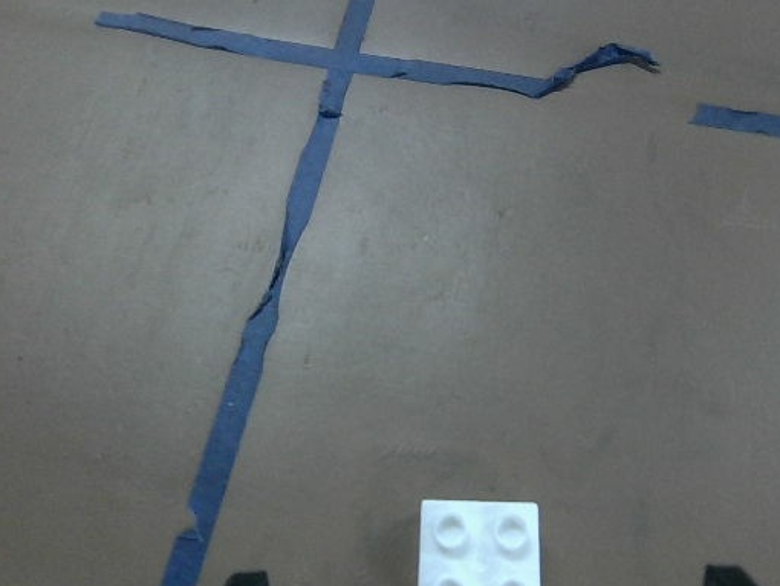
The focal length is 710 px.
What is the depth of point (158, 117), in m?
0.266
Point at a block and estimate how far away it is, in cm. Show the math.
Location: (479, 545)
Edges: (419, 565), (539, 565)
Apparent span = 539 − 419 = 120 px
Real span ≈ 3.1 cm
Depth = focal length × real span / apparent span = 710 × 3.1 / 120 = 18.3 cm
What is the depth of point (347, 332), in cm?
23.3
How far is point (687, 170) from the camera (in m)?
0.257
